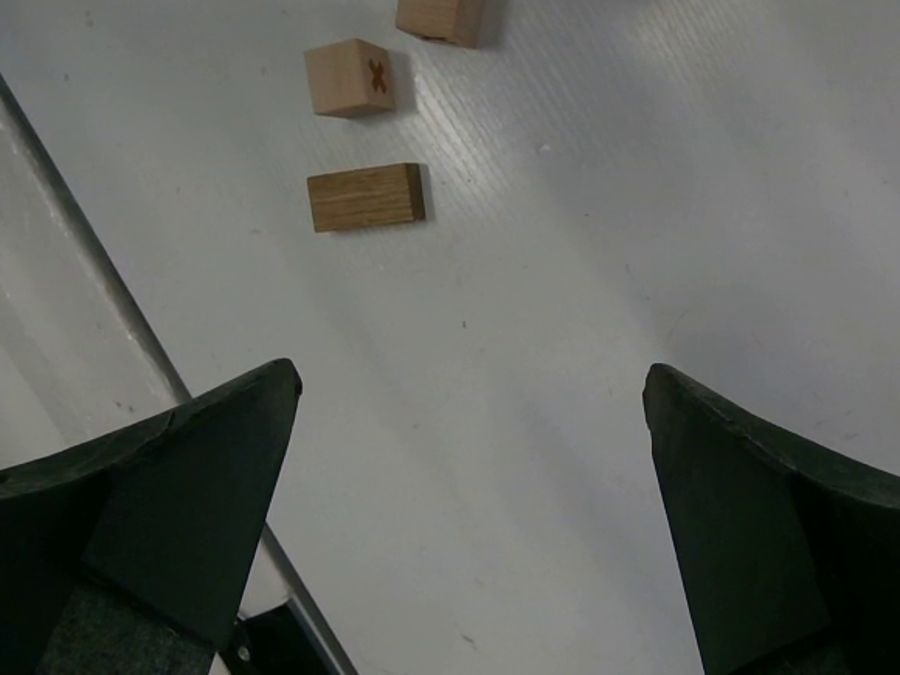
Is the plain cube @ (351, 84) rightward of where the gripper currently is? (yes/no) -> No
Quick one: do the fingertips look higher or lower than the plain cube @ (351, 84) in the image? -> Lower
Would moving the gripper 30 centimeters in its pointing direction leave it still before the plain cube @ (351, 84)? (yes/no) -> No
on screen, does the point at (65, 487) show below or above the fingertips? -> Below
